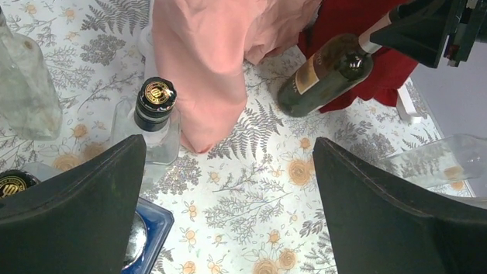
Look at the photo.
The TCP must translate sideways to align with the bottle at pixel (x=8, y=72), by 20.8cm left.
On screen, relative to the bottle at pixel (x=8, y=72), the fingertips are lower.
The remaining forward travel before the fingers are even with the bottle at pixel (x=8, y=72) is 13.5cm.
